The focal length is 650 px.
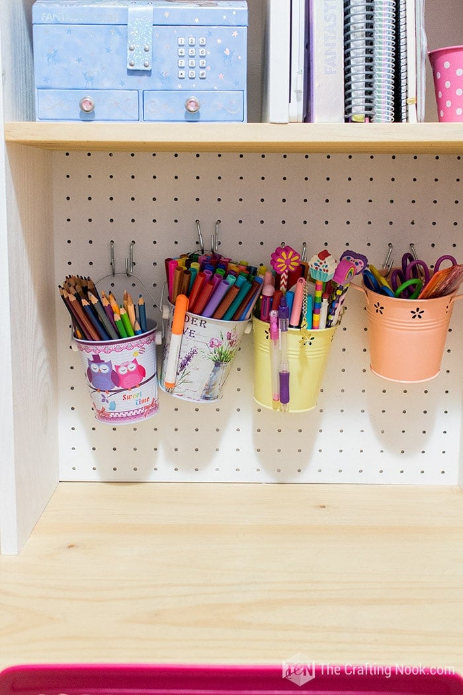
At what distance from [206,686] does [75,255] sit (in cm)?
64

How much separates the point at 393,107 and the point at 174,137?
0.27m

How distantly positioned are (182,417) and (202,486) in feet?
0.38

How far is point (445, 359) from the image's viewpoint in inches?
40.9

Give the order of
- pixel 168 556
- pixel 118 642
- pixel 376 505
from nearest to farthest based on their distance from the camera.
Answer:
pixel 118 642 → pixel 168 556 → pixel 376 505

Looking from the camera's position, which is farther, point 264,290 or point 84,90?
point 264,290

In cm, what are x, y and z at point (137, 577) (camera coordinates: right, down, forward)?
(-12, 28, 81)

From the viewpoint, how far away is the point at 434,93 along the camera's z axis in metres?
0.94

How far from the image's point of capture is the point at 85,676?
25.7 inches

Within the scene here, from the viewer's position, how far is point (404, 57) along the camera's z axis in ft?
2.55

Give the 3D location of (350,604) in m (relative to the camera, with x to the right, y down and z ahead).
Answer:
(0.14, 0.30, 0.75)

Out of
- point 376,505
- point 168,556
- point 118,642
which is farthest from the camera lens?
point 376,505

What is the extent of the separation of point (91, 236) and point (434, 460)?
660 millimetres

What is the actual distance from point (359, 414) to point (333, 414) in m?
0.04

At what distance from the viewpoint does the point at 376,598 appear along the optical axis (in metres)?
0.77

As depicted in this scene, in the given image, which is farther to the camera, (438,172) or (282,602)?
(438,172)

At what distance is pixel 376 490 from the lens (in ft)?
3.48

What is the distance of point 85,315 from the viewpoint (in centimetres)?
90

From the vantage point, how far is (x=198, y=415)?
41.6 inches

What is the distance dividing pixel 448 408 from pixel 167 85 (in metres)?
0.66

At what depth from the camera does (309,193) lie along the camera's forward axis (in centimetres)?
99

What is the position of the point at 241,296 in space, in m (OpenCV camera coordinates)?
(0.01, -0.07, 0.91)
